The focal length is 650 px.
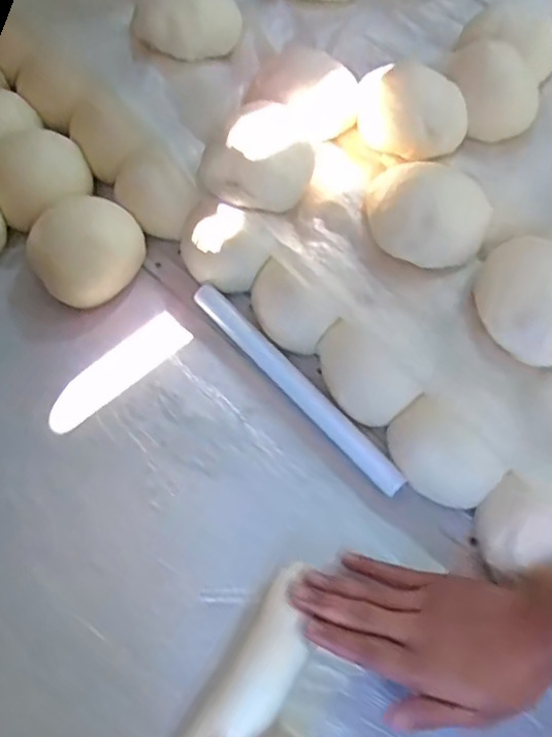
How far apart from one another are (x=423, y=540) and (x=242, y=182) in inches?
13.54

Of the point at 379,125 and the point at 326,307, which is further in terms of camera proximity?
the point at 379,125

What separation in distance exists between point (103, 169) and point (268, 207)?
0.614 ft

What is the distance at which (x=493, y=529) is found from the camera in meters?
0.48

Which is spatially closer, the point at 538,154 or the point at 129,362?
the point at 129,362

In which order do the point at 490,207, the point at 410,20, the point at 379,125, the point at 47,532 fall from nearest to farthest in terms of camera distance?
the point at 47,532 → the point at 490,207 → the point at 379,125 → the point at 410,20

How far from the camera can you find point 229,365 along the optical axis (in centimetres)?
58.2

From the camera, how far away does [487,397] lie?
0.51 metres

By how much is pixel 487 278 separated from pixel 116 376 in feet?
1.10

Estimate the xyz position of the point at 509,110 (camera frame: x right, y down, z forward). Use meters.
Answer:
(0.236, -0.260, 0.650)

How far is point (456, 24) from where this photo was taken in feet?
2.36

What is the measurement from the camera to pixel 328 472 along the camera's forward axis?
1.759ft

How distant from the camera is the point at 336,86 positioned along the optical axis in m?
0.65

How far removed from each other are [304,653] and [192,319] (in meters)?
0.30

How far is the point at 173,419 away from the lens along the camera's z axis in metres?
0.56

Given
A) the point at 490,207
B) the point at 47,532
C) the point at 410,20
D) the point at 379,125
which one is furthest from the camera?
the point at 410,20

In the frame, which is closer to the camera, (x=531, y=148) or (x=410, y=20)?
(x=531, y=148)

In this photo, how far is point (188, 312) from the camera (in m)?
0.60

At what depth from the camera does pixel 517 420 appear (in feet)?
1.64

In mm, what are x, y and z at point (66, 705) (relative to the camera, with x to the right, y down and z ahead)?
(-145, 233, 449)

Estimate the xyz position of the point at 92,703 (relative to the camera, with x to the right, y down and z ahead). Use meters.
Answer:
(-0.127, 0.232, 0.451)

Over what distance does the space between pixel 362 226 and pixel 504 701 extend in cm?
38.6

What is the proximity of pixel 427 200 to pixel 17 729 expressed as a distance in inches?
20.16
